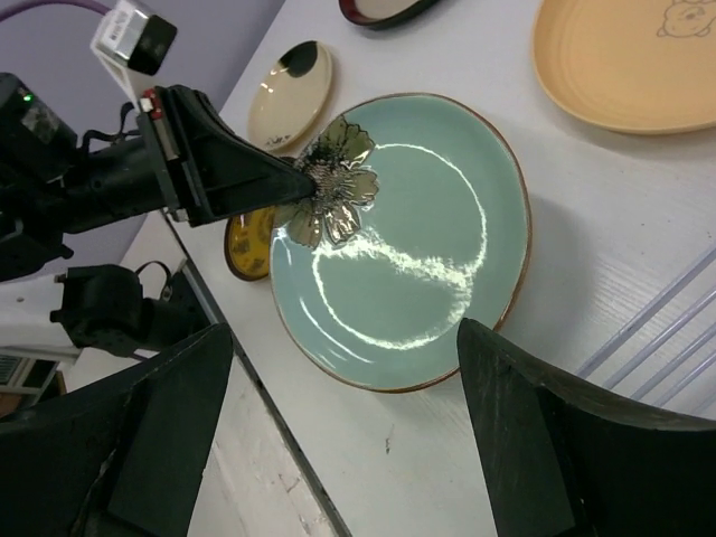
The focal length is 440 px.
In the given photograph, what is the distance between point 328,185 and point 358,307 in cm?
9.5

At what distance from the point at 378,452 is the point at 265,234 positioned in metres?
0.282

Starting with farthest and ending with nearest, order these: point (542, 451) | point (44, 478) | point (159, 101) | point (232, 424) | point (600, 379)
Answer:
point (232, 424)
point (159, 101)
point (600, 379)
point (542, 451)
point (44, 478)

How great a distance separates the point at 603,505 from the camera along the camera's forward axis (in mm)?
63

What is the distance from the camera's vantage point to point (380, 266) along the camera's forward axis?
1.000 ft

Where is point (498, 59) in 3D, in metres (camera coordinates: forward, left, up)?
(0.376, -0.119, 0.182)

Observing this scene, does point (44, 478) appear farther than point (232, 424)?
No

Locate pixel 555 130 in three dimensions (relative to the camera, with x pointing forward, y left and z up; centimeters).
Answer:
(32.5, -14.5, 10.5)

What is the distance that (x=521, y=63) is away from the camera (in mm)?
360

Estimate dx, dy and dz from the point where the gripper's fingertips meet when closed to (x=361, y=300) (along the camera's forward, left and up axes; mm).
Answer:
(159, -6, -1)

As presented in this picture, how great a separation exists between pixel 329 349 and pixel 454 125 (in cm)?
16.8

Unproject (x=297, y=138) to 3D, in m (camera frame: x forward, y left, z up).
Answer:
(0.527, 0.075, 0.159)

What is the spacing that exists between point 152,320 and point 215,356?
41.7 cm

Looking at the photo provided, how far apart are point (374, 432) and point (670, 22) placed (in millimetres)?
359

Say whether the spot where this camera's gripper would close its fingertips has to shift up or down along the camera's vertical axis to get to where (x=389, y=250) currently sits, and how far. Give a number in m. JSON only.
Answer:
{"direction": "up", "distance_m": 0.034}

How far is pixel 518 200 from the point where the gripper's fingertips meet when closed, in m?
0.140

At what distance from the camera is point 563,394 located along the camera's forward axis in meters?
0.083

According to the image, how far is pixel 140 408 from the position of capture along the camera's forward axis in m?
0.088

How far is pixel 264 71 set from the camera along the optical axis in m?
0.638

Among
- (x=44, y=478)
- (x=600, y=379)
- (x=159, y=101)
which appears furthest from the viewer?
(x=159, y=101)

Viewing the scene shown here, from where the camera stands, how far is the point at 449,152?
277 millimetres

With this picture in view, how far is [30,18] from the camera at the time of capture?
543mm

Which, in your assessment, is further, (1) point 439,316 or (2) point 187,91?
(2) point 187,91

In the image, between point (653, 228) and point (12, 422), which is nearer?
point (12, 422)

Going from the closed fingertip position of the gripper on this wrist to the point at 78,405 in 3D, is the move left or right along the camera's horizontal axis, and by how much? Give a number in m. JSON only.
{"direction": "left", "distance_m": 0.045}

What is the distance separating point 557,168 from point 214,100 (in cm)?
57.7

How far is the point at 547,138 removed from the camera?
32.7 cm
